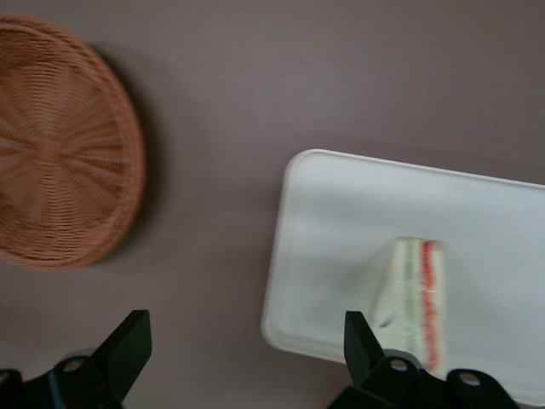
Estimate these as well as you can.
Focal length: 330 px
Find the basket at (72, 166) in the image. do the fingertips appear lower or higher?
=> lower
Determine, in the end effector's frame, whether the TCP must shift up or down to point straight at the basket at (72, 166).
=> up
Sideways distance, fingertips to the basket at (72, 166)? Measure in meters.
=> left: 0.246
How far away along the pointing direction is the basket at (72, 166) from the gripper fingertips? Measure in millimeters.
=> 274
